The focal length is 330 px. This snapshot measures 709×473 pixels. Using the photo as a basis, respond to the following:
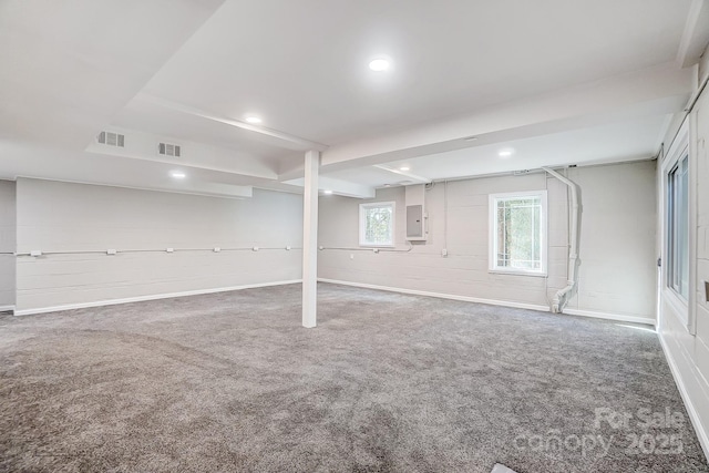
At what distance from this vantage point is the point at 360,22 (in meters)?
2.04

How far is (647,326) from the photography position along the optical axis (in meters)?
4.80

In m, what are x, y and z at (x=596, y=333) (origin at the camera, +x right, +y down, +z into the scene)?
(3.19, 1.28, 4.39)

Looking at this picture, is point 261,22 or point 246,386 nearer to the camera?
point 261,22

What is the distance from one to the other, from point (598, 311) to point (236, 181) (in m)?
6.52

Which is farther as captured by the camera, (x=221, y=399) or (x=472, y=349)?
(x=472, y=349)

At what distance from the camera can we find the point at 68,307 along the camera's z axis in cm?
571

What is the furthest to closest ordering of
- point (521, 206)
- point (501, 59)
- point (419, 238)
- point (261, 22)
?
point (419, 238), point (521, 206), point (501, 59), point (261, 22)

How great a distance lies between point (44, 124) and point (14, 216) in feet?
13.2

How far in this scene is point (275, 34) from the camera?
217cm

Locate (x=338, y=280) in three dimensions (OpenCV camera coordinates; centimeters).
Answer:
(-44, 123, 922)

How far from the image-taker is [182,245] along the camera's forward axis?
7.17 metres

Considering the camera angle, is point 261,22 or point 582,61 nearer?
point 261,22

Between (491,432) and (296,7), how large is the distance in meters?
2.84

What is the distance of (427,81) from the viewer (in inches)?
110

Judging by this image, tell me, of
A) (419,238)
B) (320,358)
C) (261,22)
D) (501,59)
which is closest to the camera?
(261,22)

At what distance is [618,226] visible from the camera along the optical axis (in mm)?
5191

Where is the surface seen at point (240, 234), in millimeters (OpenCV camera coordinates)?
(-2782, -54, 8156)

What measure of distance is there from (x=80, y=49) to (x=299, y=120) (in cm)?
208

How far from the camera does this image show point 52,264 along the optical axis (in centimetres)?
562

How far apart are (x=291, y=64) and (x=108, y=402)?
2883mm

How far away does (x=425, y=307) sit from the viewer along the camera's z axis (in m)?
6.00

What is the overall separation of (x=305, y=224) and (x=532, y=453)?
141 inches
